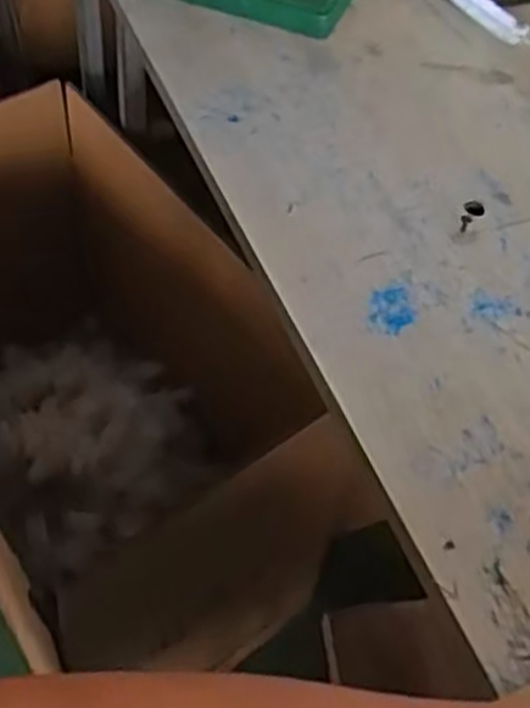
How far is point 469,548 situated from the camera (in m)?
0.45

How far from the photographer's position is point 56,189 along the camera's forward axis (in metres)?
1.07

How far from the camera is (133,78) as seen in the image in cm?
91.1

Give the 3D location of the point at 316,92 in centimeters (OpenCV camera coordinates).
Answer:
(4.1, -20.9, 68.5)

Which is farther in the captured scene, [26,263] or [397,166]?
[26,263]

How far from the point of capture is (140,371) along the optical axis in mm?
1203

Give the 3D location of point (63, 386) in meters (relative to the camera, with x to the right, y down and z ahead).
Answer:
(-0.251, 0.038, 1.114)

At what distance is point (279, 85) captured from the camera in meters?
0.68

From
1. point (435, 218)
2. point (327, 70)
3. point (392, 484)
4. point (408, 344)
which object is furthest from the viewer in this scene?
point (327, 70)

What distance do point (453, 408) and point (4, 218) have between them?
29.50 inches

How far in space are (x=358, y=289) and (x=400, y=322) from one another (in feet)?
0.11

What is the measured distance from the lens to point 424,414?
495mm

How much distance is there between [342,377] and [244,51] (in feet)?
1.10

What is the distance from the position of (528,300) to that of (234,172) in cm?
21.7

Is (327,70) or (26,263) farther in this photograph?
(26,263)

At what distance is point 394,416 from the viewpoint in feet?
1.62

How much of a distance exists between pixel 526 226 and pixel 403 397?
184 millimetres

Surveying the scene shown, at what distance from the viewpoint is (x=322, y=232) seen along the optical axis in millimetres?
582

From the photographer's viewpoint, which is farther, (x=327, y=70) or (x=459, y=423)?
(x=327, y=70)

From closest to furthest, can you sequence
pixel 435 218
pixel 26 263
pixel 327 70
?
pixel 435 218, pixel 327 70, pixel 26 263

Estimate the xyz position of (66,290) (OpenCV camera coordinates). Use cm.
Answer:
(-27.4, -8.9, 121.3)

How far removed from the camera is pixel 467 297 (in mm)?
555

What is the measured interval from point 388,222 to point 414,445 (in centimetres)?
17.7
